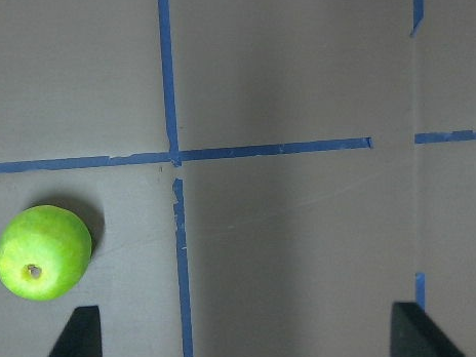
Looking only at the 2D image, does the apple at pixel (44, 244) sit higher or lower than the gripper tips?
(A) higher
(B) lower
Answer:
A
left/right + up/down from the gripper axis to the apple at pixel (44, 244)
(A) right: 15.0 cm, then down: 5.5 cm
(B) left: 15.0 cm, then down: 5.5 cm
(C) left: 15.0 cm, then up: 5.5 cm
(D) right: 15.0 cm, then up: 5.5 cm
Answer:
B
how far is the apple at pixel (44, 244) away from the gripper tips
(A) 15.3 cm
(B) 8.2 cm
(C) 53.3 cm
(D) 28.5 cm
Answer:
D
